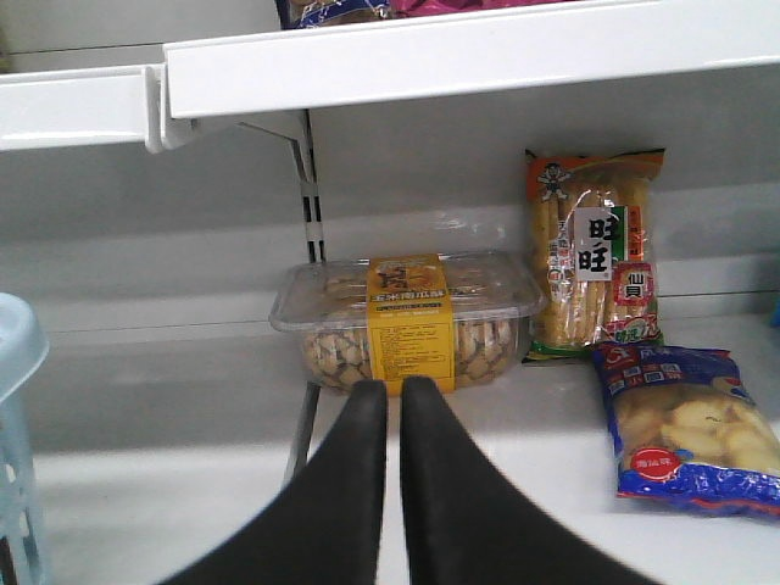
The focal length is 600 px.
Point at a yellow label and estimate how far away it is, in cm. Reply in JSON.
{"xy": [408, 319], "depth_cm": 49.9}
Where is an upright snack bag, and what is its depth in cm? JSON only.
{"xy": [597, 250], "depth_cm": 57.0}
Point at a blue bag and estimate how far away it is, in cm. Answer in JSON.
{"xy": [689, 421], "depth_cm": 42.5}
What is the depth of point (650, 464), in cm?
38.9
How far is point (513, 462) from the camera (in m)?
0.451
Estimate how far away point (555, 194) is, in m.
0.576
